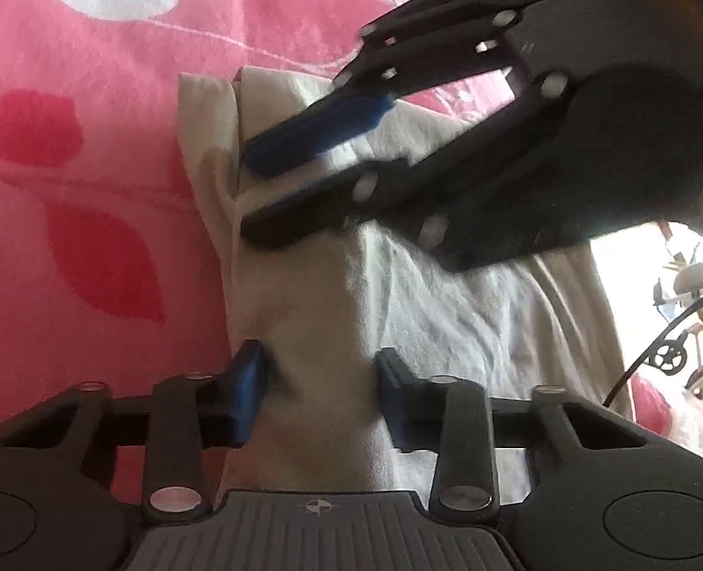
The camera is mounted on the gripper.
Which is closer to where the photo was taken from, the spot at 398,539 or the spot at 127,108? The spot at 398,539.
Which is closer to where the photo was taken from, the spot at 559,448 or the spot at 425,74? The spot at 559,448.
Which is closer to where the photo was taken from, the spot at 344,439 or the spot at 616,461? The spot at 616,461.
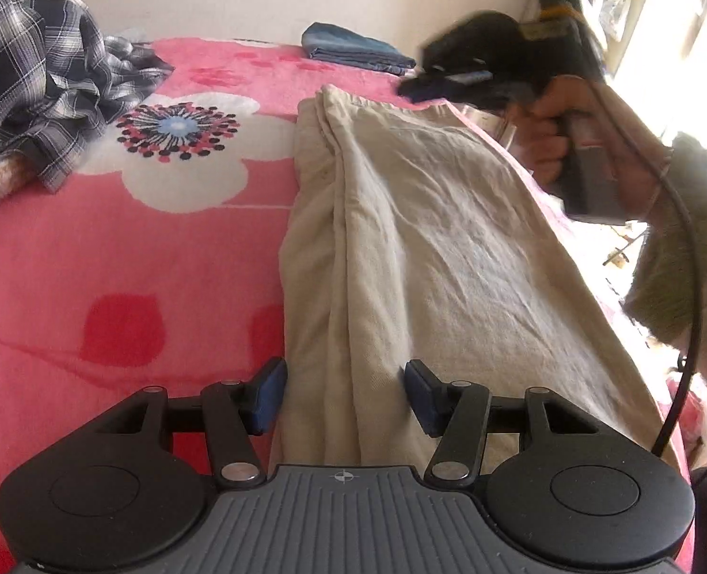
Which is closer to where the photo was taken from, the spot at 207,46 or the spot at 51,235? The spot at 51,235.
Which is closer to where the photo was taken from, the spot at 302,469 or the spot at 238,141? The spot at 302,469.
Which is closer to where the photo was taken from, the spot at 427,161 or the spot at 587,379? The spot at 587,379.
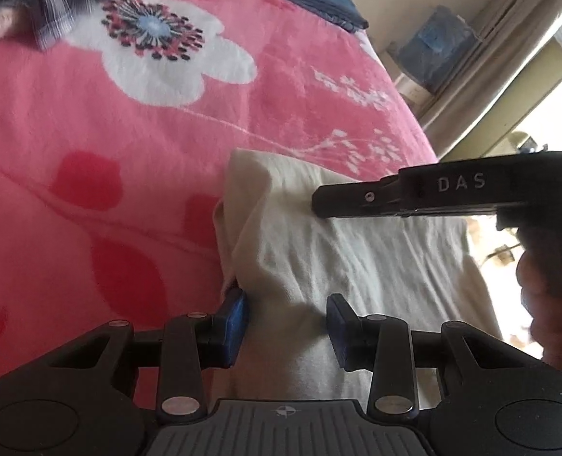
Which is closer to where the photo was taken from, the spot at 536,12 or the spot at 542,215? The spot at 542,215.
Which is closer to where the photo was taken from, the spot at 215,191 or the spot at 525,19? The spot at 215,191.
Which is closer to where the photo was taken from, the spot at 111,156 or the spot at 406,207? The spot at 406,207.
